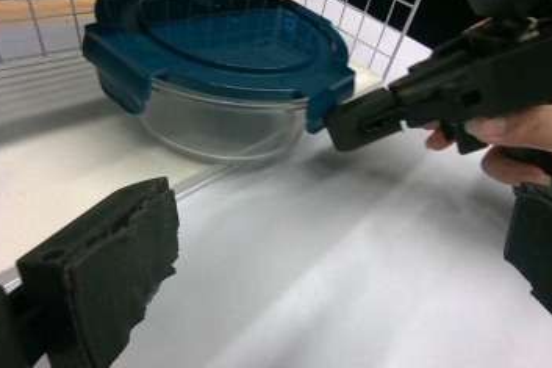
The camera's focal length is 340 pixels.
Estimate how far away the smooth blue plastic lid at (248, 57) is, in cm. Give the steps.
Real span ≈ 15.4 cm
Endpoints: (85, 40), (351, 69)
Span in pixels = √((351 − 85)² + (69 − 40)²) = 268 px
Distance from the camera = focal length × real span ÷ span in pixels = 340 × 15.4 ÷ 268 = 19.5 cm
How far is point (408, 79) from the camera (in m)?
0.20
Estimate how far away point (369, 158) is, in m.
0.29
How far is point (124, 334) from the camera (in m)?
0.06
